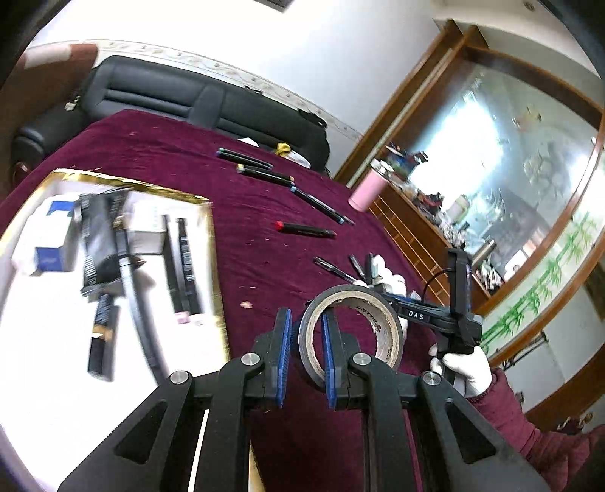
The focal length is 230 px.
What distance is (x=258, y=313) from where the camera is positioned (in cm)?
25.0

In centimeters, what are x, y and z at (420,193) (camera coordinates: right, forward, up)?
(73.0, 127.7, 39.4)

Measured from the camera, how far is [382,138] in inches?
63.01

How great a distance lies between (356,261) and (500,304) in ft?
3.219

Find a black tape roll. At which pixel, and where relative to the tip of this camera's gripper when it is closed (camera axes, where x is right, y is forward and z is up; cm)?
(351,294), offset (2.6, -0.8, 1.4)

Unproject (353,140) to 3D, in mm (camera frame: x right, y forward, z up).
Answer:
(455, 1886, 1046)

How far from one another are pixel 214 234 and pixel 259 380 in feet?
0.870

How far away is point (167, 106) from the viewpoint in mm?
982

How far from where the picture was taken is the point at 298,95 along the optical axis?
1.464m

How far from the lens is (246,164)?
0.524 metres

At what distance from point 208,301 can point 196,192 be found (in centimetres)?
22.0

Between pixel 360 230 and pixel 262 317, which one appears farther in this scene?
pixel 360 230

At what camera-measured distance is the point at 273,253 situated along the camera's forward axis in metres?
0.344

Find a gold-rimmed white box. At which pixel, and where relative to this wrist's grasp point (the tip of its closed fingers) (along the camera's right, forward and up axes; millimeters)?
(135, 185), offset (-203, 88, 121)

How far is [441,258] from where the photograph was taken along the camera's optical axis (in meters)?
1.028

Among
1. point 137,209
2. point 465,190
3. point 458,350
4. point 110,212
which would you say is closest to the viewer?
point 110,212

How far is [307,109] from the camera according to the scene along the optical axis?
156.6cm

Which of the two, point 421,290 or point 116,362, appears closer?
point 116,362

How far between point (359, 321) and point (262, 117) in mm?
1459

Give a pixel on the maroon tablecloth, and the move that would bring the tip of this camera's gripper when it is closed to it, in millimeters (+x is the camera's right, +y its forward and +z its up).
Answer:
(170, 151), offset (-274, 255, 252)
